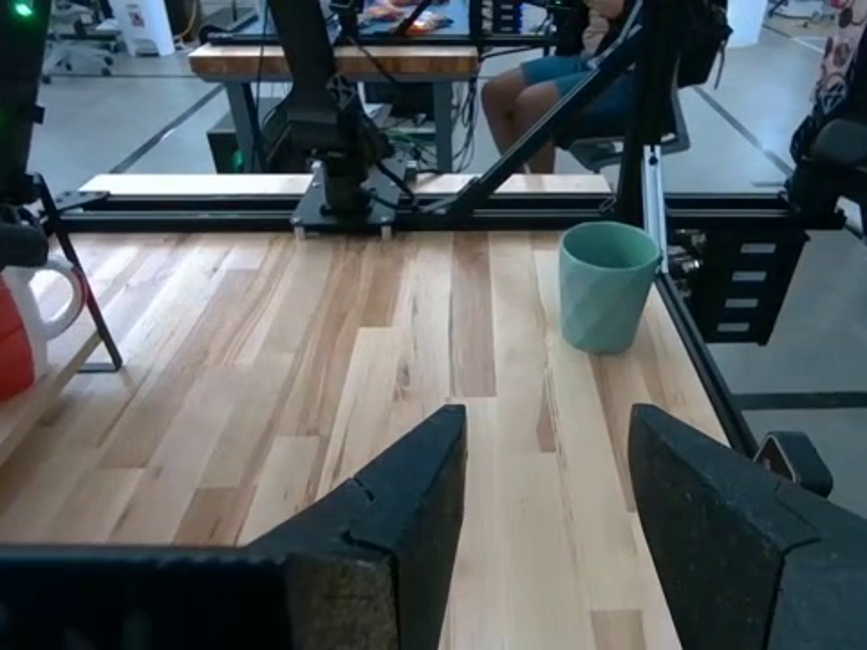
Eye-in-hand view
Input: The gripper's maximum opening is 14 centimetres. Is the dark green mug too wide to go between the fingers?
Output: No
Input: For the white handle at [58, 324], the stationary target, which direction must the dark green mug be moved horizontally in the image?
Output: Left
